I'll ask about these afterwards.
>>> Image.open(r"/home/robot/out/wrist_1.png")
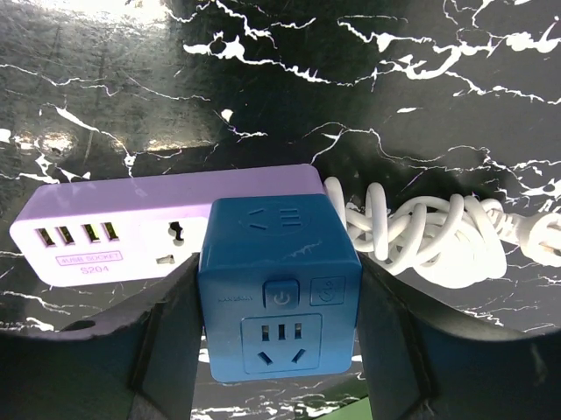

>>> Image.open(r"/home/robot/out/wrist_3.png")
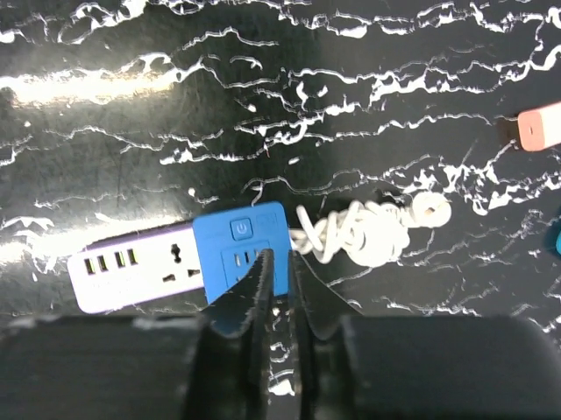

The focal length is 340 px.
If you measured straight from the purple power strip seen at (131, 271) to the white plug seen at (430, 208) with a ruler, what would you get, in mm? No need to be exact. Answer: 256
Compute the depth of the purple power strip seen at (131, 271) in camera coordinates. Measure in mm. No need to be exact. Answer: 262
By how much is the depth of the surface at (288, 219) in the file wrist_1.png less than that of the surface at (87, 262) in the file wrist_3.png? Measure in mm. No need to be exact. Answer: 115
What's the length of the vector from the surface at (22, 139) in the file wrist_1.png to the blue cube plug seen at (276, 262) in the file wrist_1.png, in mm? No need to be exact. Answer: 145
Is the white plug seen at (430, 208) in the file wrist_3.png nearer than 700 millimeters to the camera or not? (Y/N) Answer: Y.
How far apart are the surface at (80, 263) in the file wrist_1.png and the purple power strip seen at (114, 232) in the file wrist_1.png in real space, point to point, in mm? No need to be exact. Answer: 26
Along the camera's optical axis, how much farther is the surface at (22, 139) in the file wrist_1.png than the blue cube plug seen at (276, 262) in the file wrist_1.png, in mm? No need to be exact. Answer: 49
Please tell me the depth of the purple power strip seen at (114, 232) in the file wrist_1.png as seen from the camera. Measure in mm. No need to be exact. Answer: 176
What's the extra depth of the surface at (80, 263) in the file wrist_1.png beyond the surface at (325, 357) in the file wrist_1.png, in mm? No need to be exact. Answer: 42
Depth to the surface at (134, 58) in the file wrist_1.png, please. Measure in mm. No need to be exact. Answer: 151
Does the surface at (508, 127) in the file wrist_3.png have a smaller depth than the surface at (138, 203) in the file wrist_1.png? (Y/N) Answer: N.
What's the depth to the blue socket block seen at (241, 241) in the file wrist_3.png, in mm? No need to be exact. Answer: 217
